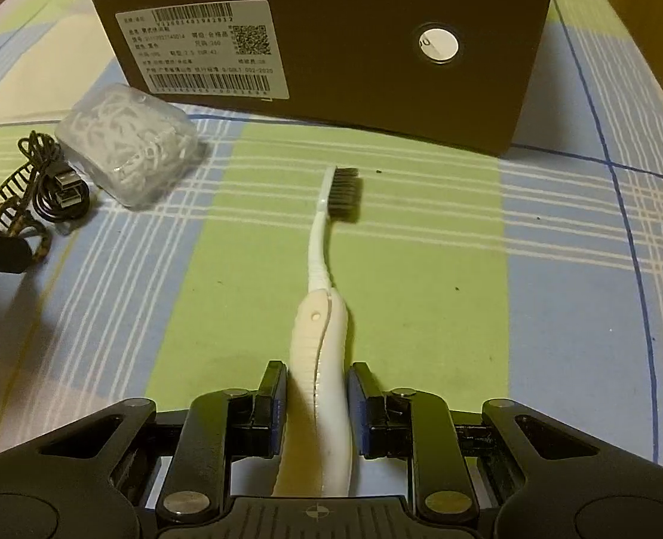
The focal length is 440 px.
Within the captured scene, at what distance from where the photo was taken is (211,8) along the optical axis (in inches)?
7.70

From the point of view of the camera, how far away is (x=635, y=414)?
0.512 feet

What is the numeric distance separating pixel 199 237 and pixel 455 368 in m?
0.14

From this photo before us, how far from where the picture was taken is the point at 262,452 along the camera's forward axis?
0.298ft

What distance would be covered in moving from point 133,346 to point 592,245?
227 mm

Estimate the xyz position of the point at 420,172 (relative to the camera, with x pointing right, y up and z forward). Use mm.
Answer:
(47, 51, 229)

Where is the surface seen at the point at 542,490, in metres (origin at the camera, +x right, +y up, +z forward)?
(0.033, -0.034, 0.057)

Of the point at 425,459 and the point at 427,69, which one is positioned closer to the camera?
the point at 425,459

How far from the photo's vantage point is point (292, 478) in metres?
0.13

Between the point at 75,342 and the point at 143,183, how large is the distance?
0.292ft

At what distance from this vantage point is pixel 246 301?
19.5cm

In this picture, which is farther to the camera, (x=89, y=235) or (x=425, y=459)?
(x=89, y=235)

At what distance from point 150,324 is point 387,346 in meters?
0.10

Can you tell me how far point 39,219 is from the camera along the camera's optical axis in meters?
0.23

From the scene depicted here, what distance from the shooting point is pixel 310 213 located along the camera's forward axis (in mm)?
218

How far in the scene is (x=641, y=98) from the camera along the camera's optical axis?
262 mm

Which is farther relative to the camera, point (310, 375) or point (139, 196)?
point (139, 196)
